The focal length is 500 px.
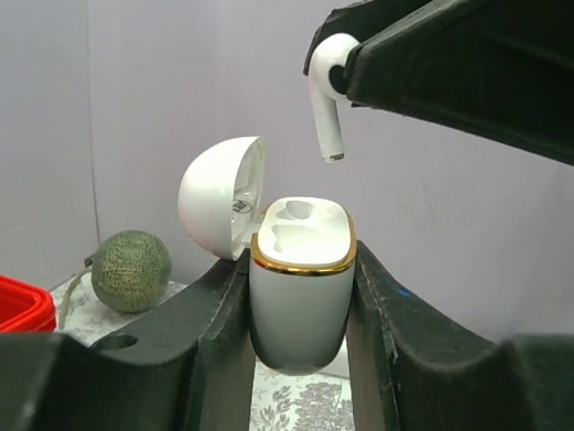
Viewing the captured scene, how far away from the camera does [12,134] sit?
0.725m

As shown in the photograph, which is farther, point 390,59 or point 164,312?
point 390,59

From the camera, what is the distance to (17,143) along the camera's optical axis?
29.06 inches

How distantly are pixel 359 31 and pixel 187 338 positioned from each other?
90 millimetres

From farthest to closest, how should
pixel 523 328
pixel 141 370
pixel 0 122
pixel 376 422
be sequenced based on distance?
pixel 523 328, pixel 0 122, pixel 376 422, pixel 141 370

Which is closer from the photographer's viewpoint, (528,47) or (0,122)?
(528,47)

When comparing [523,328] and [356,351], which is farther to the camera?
[523,328]

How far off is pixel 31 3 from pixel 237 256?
0.746 metres

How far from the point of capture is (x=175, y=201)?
87.8 centimetres

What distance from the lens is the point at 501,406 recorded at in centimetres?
3.7

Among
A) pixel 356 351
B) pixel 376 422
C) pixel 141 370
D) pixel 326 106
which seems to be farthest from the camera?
pixel 326 106

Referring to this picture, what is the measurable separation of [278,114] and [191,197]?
0.681 metres

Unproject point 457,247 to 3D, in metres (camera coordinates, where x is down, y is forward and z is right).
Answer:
(0.047, 0.748, 0.257)

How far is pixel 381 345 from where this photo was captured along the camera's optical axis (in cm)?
7.4

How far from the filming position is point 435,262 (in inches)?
30.19

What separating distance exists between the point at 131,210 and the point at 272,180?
0.285 metres

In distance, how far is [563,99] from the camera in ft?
0.432

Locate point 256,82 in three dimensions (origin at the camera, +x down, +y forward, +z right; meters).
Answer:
(-0.203, 0.757, -0.046)

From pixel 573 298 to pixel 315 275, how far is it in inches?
29.58

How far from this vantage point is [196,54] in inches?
30.39

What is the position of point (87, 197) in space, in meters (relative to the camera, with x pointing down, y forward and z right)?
(-0.033, 0.912, -0.357)

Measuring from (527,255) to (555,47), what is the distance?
670 mm

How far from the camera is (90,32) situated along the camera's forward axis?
2.683 ft
